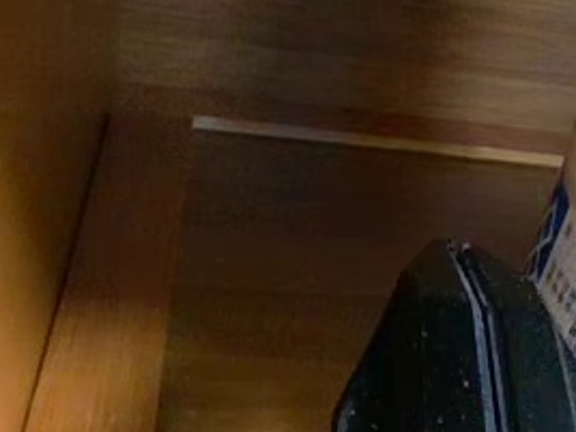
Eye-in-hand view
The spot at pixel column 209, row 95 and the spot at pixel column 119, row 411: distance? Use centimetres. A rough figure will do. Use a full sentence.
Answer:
Going straight from the spot at pixel column 209, row 95 to the spot at pixel column 119, row 411 covers 12 cm.
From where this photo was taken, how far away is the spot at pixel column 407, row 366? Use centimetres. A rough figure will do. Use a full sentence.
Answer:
The distance from the camera to the spot at pixel column 407, row 366 is 8 cm.
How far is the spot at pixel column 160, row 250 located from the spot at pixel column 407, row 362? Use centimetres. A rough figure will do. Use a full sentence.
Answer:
The vector from the spot at pixel column 160, row 250 to the spot at pixel column 407, row 362 has a length of 10 cm.
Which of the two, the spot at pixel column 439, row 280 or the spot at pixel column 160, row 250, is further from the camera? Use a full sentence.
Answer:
Of the spot at pixel column 439, row 280 and the spot at pixel column 160, row 250, the one sitting further away is the spot at pixel column 160, row 250.
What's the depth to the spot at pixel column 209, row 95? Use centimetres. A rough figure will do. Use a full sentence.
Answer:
The spot at pixel column 209, row 95 lies at roughly 25 cm from the camera.
